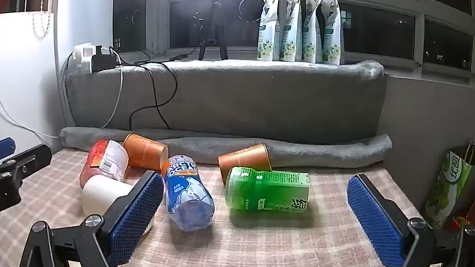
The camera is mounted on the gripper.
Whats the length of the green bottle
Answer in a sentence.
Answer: Measured along its longest side, the green bottle is about 118mm.
